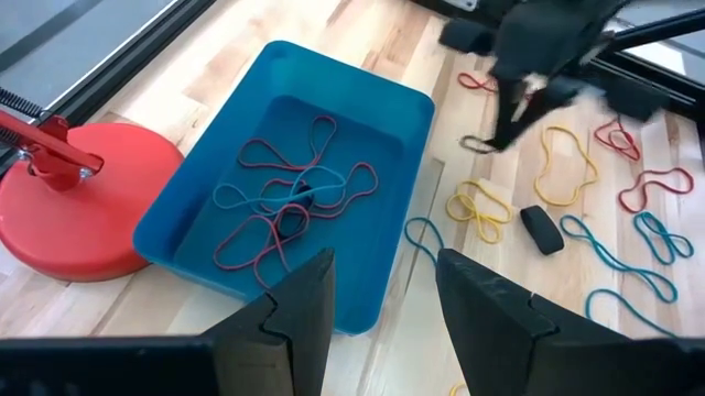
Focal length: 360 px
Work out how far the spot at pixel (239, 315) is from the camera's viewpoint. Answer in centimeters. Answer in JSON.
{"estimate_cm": 6.5}
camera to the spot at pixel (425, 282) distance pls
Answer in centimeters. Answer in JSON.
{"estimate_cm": 35.0}
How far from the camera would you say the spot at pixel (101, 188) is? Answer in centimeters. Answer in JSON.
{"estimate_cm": 30.4}
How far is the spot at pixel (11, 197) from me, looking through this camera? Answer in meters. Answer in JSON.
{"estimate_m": 0.287}
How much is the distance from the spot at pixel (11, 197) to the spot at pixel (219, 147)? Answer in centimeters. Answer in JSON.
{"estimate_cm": 16.6}
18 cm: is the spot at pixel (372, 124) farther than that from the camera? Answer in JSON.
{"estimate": true}
